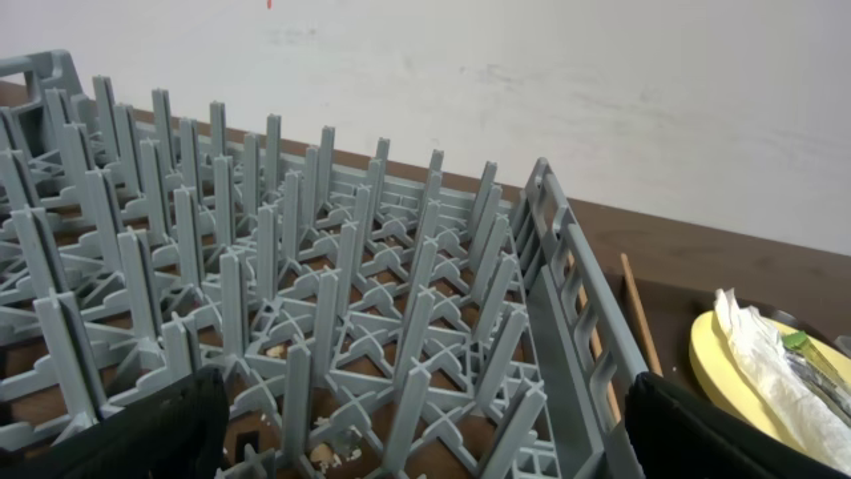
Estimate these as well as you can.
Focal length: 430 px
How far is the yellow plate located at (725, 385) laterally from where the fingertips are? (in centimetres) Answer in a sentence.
Seen from the wrist camera, the yellow plate is offset from the fingertips by 24.5 centimetres to the right.
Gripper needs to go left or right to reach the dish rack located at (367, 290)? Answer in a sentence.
To center on the dish rack, the arm must translate left.
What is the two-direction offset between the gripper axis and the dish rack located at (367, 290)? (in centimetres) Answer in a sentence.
The sideways and vertical offset from the gripper's axis to the dish rack located at (367, 290) is 4.9 centimetres to the left and 11.7 centimetres down.
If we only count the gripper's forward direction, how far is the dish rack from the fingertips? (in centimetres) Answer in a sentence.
Along the tool axis, the dish rack sits beyond the tool tip by 22.3 centimetres.
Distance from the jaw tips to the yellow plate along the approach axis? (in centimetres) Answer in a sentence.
The fingertips would draw even with the yellow plate after a forward move of 19.4 centimetres.
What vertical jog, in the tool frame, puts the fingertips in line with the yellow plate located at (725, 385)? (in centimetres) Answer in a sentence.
The up/down offset of the yellow plate located at (725, 385) from the tool axis, in the end effector's frame, is 19.0 centimetres down.
